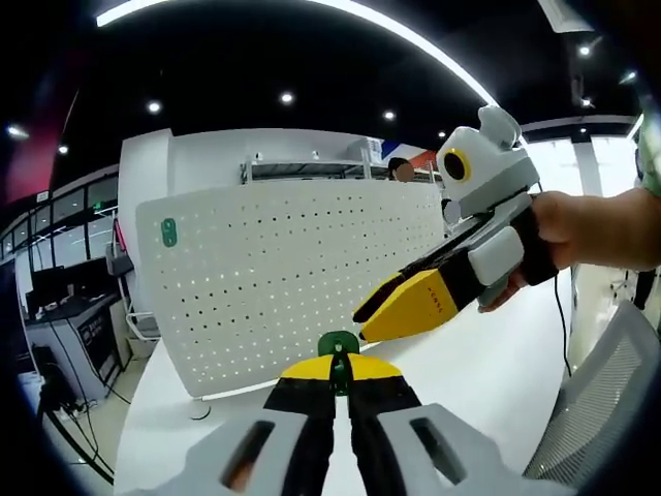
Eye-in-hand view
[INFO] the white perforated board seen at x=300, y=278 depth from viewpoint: 38.2 cm.
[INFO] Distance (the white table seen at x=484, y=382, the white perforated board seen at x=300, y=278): 38.4 cm.
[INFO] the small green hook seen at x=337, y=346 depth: 11.8 cm.
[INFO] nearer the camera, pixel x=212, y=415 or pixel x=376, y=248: Pixel x=212, y=415.
